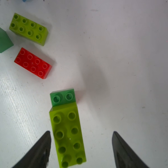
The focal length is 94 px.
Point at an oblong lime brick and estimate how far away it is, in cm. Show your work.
Position in the image: (67, 134)
Opposite edges: (54, 137), (81, 132)
Size in the image = sqrt((81 - 54)^2 + (137 - 132)^2) = 27 px
Real size ≈ 3.0 cm
Distance from the camera = focal length * real size / size in the image = 94 * 3.0 / 27 = 10.4 cm
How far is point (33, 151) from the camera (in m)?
0.07
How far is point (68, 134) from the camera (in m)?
0.10
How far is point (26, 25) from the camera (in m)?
0.18
